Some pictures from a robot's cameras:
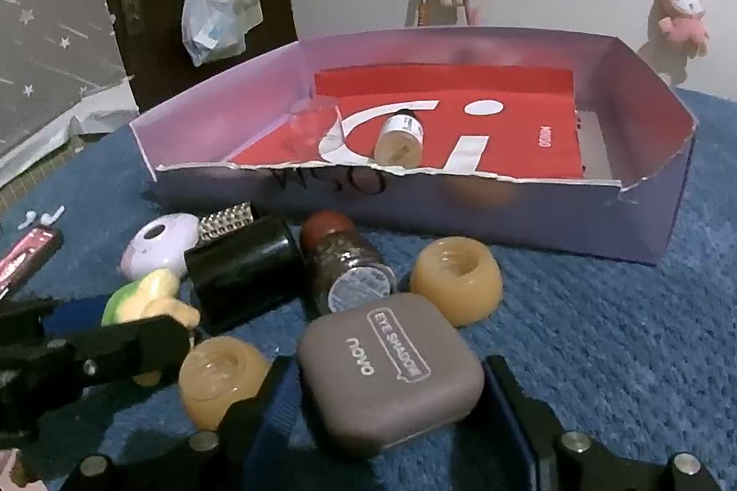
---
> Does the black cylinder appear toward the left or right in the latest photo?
left
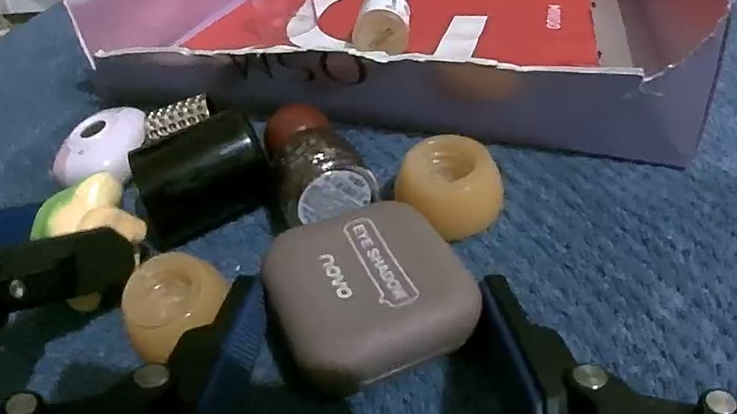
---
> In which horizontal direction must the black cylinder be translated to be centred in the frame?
right
